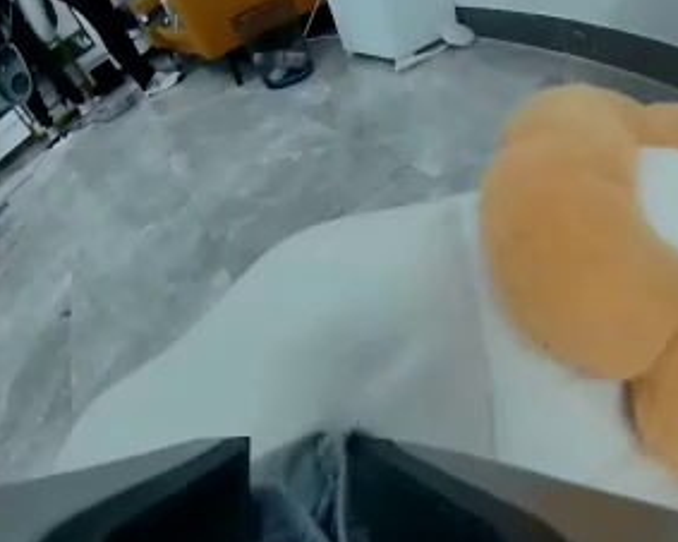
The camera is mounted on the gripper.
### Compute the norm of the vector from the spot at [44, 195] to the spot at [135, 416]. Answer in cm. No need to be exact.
179 centimeters

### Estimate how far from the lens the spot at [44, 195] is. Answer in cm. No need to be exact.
142 centimeters

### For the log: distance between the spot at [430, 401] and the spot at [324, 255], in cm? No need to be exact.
14 centimeters

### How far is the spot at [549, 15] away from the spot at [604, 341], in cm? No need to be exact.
105 centimeters

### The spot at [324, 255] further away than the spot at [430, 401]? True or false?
True

